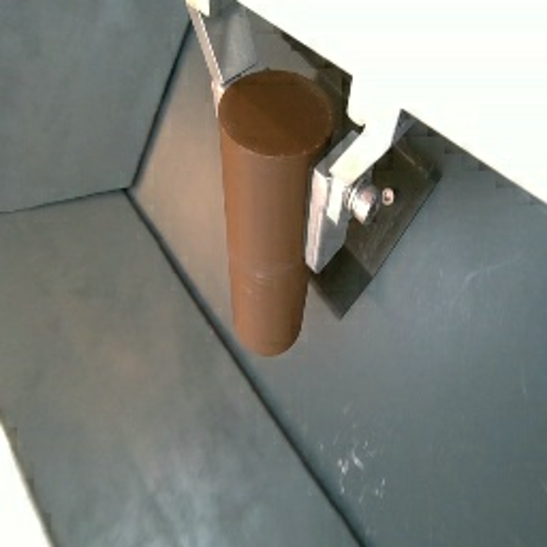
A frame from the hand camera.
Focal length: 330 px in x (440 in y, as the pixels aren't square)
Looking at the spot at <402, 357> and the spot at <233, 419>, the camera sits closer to the spot at <402, 357>.
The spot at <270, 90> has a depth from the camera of 12.4 cm.
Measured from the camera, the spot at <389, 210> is 26.2 cm away.
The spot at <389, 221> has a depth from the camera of 26.3 cm.
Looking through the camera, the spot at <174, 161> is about 38.1 cm away.
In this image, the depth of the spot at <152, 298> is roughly 37.4 cm.
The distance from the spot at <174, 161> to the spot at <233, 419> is 22.4 cm.
